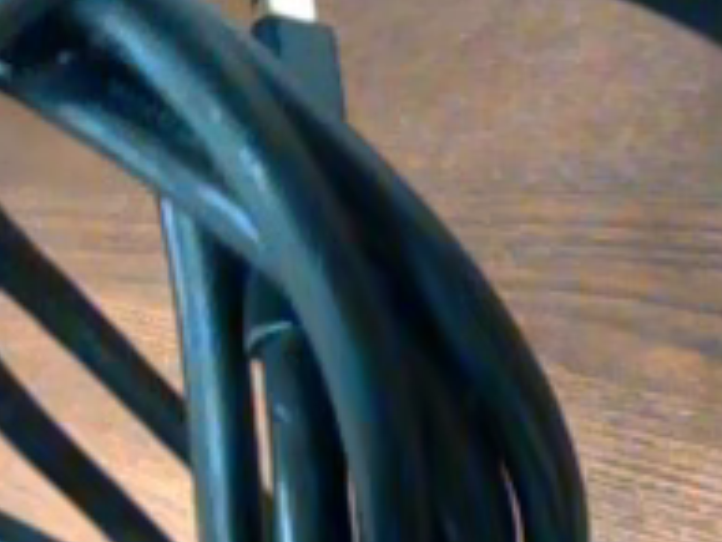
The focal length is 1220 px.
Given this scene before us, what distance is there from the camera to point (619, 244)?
0.28 meters

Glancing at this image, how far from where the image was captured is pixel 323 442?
97 millimetres

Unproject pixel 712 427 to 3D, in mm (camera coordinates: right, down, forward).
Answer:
(72, 32, 243)

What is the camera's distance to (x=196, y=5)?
88mm

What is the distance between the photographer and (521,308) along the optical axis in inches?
11.49

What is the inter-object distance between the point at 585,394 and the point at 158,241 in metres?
0.19

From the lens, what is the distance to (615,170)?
0.953 ft

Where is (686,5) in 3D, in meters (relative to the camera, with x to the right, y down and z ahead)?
(0.020, -0.016, 0.075)

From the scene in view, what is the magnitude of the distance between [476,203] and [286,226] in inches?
9.12

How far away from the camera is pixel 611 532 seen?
25.0 cm

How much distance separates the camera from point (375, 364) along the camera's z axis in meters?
0.09

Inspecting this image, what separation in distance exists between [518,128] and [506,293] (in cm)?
4.7

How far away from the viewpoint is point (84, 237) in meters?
0.45

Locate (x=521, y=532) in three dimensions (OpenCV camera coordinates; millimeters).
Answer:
(14, 23, 104)

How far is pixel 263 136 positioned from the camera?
0.09m

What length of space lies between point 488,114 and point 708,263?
8.9 centimetres

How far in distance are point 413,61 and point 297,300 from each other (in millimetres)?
277
